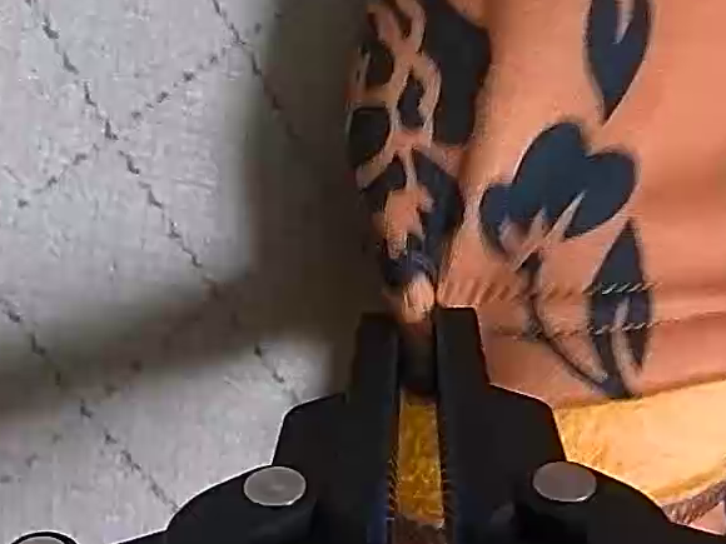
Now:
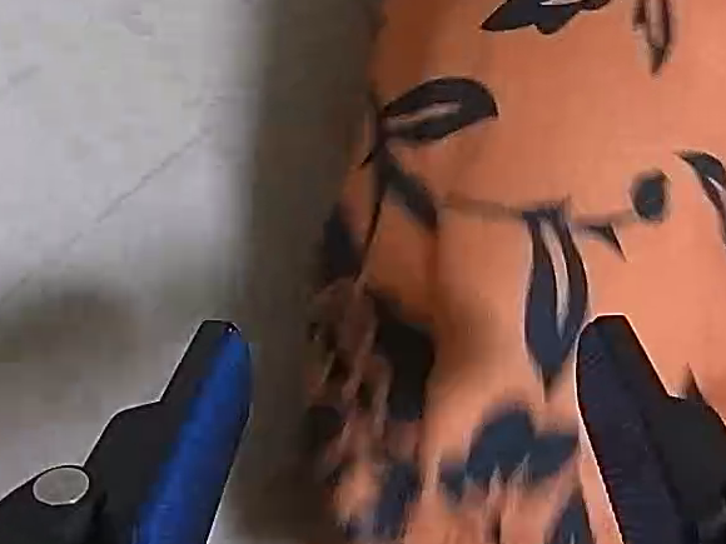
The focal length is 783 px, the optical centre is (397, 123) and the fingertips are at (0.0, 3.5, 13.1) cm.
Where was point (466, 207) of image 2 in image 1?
out of view
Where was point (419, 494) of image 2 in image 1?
[464, 219]
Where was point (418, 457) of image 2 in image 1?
[464, 172]
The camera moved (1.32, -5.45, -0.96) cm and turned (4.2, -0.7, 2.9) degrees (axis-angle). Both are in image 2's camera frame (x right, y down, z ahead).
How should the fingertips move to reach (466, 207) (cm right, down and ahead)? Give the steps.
In image 1: out of view, so can't triangulate
Depth ≈ 14.9 cm
Right of the camera = (x - centre x) * depth / focal length = (466 - 397) * 14.9 / 783 = 1.3 cm
Down from the camera = (y - centre y) * depth / focal length = (207 - 123) * 14.9 / 783 = 1.6 cm
Offset = (right, down, depth) - fingertips = (1.3, 1.6, 14.9) - (0.0, 3.5, 13.1) = (1.3, -1.9, 1.8) cm
Would closing now pinch that exact spot? no
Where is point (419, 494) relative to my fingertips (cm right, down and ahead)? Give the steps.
In image 1: (464, 219)
Lens distortion: too large to triangulate
Depth ≈ 13.3 cm
Right of the camera ≈ 0.4 cm
Down from the camera ≈ 6.9 cm
Offset = (right, down, depth) - fingertips = (0.4, 6.9, 13.3) - (0.0, 3.5, 13.1) = (0.4, 3.4, 0.2) cm
Would closing now pinch that exact spot? no
